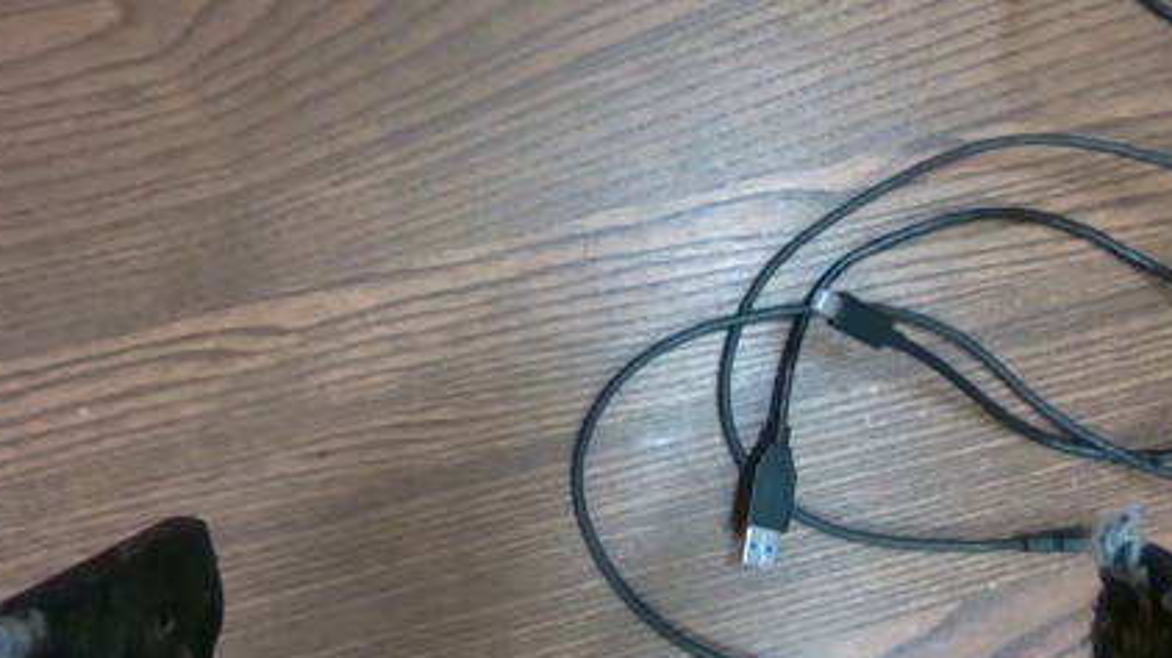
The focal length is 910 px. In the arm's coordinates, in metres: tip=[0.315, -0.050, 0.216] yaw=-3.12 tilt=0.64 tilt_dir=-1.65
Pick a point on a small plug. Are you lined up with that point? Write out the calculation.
Small plug: at (770, 476)
Going straight down, the gripper lands at: (619, 468)
Offset right in the image ≈ 0.051 m
Offset up in the image ≈ -0.002 m
Image right, in the arm's axes = (cos(yaw), sin(yaw)) = (cos(-3.12), sin(-3.12)) = (-1.000, -0.022)
Image up, in the arm's axes = (-sin(yaw), cos(yaw)) = (0.022, -1.000)
Move = offset right × image right + offset up × image up = 0.051 × (-1.000, -0.022) + (-0.002) × (0.022, -1.000) = (-0.051, 0.001) m
Target = tip + move = (0.315, -0.050) + (-0.051, 0.001) = (0.264, -0.049) m
Distance to move = √((-0.051)² + 0.001²) = 0.051 m
Lined up (within 0.02 m)? 0.051 ≥ 0.02, so no
